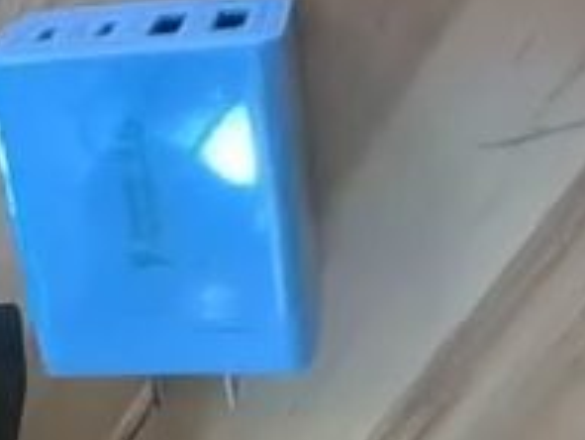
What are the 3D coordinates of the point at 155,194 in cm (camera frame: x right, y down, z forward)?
(-2.0, -0.4, 14.0)

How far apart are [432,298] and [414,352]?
0.039 feet

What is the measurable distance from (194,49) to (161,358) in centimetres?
5.0

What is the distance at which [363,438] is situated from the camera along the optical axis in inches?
7.57

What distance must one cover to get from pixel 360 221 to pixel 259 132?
0.136 ft

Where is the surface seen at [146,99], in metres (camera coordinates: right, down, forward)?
(-0.021, -0.017, 0.134)

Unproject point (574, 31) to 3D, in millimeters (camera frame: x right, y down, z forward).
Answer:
(44, -30, 155)

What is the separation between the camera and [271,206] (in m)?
0.14

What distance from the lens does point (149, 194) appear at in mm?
140

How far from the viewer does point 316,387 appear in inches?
7.38

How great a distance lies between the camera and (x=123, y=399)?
19.1cm

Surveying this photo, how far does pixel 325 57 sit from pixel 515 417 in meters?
0.08

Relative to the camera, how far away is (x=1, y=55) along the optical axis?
0.438 feet

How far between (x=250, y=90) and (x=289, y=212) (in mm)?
20

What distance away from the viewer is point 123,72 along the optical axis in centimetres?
13.2

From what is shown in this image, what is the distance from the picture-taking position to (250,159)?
13.7cm

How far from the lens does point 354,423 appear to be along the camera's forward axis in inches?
7.50

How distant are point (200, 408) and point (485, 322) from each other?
58mm
